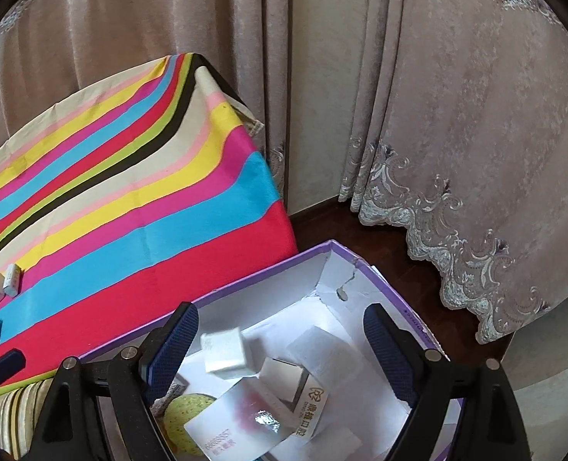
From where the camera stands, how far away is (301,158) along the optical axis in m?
0.817

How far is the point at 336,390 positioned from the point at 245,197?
0.255 m

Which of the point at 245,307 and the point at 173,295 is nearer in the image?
the point at 173,295

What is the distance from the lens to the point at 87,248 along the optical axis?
0.226 meters

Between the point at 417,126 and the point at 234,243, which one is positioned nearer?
the point at 234,243

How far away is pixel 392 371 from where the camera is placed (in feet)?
0.240

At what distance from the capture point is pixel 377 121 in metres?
0.724

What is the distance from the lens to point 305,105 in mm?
661

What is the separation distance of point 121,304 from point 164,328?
0.495ft

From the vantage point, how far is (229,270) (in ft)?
0.716

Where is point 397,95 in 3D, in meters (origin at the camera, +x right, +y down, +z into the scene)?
(0.362, -0.431, 0.604)

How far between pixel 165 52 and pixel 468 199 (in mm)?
961

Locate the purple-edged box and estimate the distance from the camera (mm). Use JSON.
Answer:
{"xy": [269, 272], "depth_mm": 212}

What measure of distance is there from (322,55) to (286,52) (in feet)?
0.548

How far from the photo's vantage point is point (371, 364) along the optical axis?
0.249 m

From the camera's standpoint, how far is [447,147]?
592mm

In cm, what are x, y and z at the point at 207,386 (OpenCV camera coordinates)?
(-9.0, 18.3, 22.4)

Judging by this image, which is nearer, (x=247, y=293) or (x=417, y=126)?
(x=247, y=293)
